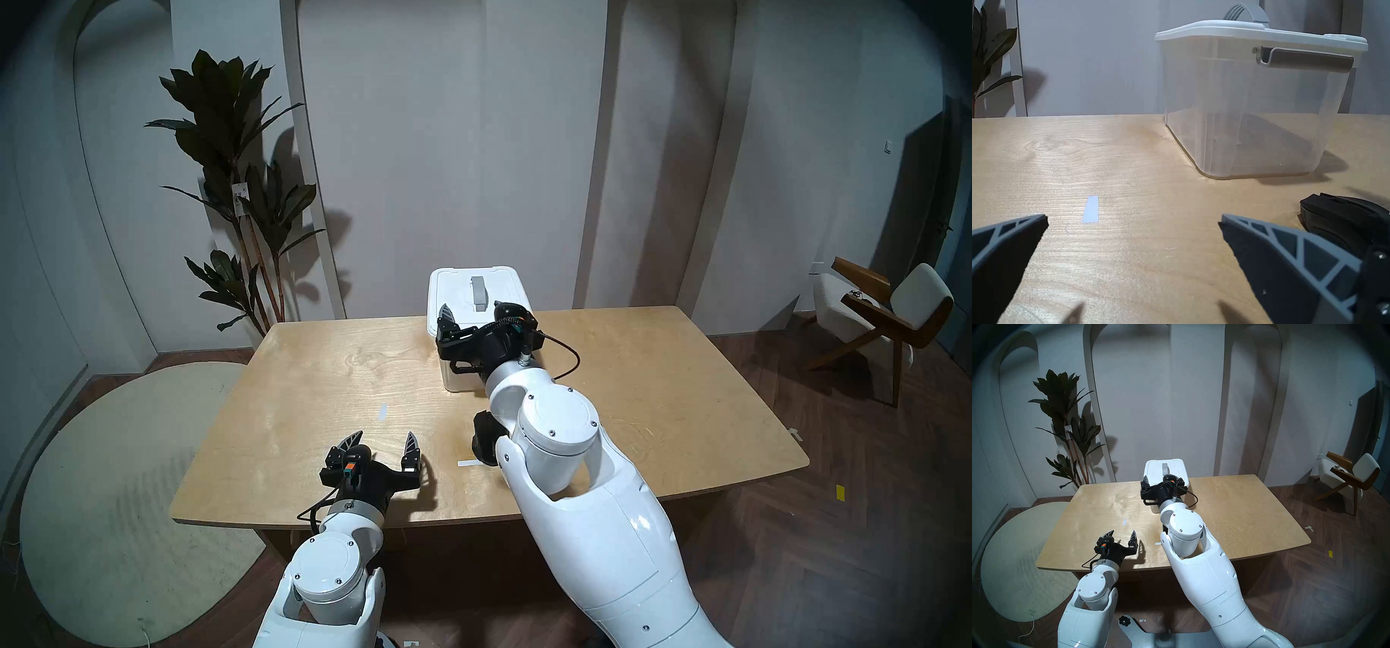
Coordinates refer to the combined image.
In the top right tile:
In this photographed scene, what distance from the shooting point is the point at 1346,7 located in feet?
5.382

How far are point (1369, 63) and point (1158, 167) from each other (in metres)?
1.991

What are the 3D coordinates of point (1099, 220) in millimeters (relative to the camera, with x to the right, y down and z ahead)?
(-71, 54, 227)

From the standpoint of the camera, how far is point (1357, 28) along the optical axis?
62.79 inches

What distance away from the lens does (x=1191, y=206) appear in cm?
26.2

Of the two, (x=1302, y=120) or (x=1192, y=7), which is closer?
(x=1302, y=120)

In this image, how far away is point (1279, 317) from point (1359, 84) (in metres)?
2.094

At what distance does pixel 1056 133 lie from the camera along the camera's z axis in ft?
1.403

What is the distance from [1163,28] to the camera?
136.4 centimetres

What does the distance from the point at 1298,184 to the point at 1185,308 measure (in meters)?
0.220

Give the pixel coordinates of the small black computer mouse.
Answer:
[1350, 222]

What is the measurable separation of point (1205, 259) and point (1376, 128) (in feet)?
1.997

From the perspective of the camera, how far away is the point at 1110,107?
1.513 meters

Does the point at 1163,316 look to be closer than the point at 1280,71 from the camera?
Yes

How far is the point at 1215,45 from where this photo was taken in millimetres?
244

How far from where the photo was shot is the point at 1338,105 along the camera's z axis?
31.3 cm

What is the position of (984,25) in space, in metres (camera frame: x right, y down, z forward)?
(-0.856, -0.603, 0.933)

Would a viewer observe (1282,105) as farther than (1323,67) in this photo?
Yes
